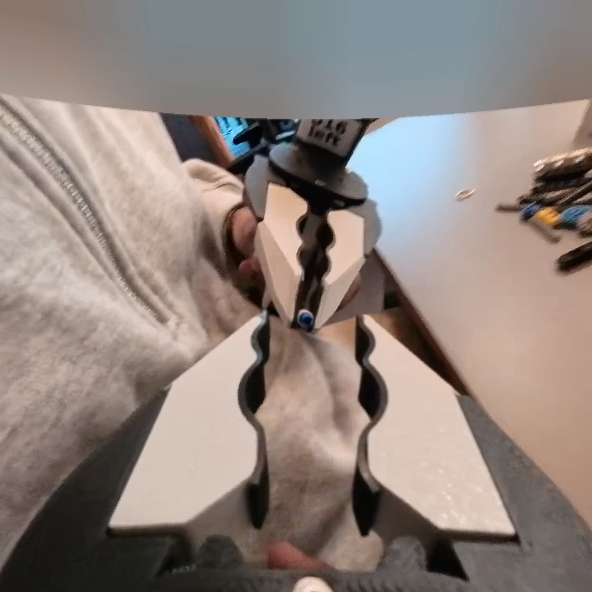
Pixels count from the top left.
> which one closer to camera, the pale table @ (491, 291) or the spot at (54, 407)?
The spot at (54, 407)
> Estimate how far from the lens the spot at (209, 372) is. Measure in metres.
0.098 metres
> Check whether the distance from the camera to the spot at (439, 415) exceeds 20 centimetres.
No
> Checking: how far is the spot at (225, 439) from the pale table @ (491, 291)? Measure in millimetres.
252 millimetres
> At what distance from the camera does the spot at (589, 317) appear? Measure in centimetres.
21.2 centimetres
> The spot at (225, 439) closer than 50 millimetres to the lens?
No
